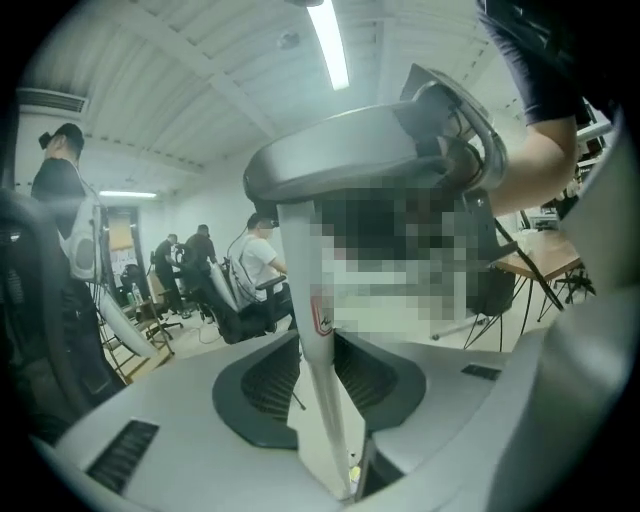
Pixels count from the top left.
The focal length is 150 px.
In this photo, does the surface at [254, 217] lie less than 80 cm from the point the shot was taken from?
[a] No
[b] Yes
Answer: [a]
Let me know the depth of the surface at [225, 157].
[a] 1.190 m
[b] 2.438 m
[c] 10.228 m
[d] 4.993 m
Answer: [b]
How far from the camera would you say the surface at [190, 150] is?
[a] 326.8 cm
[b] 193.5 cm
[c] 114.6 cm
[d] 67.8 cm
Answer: [b]
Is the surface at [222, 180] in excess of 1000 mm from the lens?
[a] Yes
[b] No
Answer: [a]
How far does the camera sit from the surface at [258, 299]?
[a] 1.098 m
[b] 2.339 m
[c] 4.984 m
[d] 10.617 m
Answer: [a]
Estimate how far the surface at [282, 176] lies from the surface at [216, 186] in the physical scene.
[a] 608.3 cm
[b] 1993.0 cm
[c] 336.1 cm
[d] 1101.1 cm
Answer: [c]
